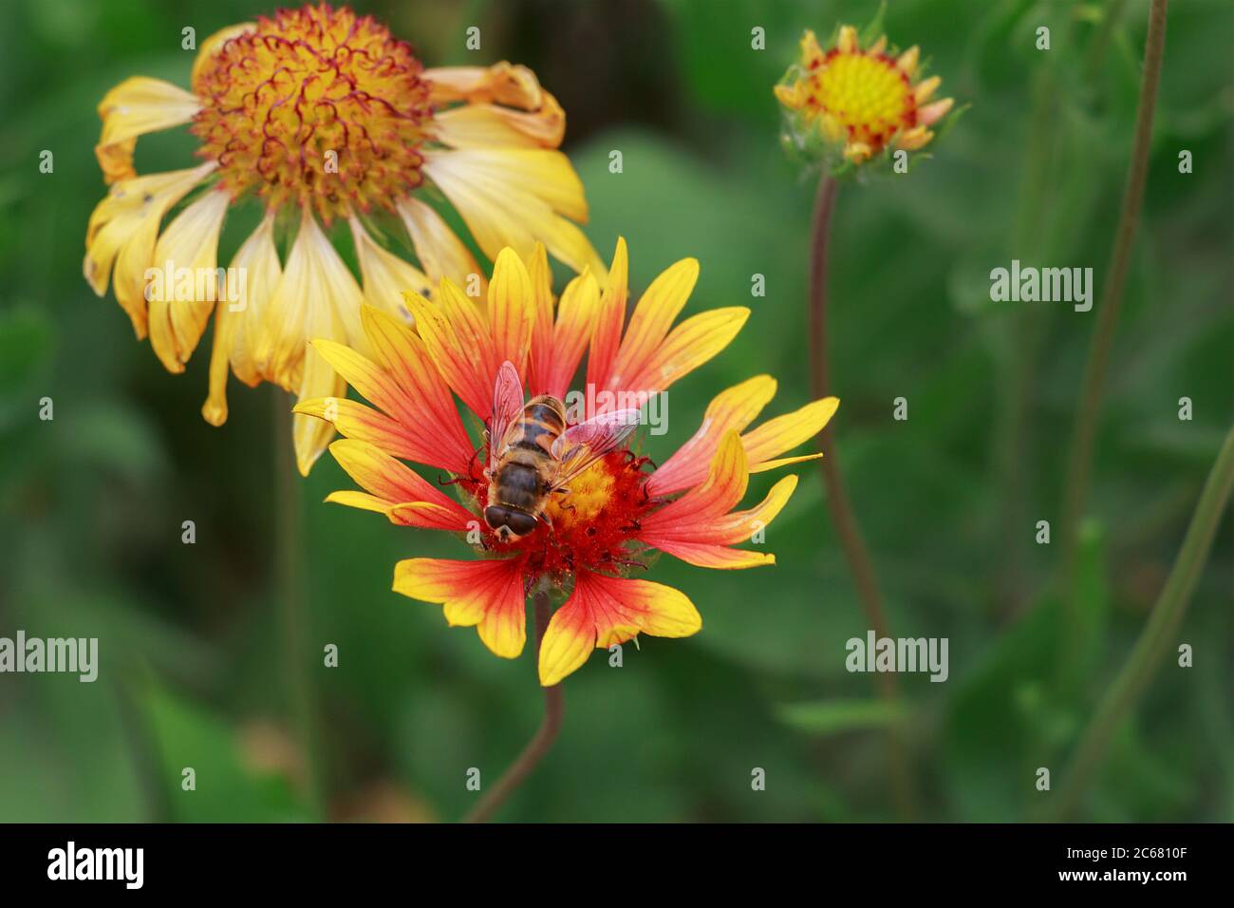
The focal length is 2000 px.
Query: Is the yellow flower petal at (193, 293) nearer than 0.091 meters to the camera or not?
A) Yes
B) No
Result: B
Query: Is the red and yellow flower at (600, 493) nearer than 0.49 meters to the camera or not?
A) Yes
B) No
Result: A
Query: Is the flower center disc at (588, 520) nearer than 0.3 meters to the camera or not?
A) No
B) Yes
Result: B
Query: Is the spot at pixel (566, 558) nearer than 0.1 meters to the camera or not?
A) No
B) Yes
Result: A
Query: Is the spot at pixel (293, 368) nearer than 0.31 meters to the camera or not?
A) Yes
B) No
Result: A
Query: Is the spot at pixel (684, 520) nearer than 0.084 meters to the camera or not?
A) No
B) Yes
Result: A
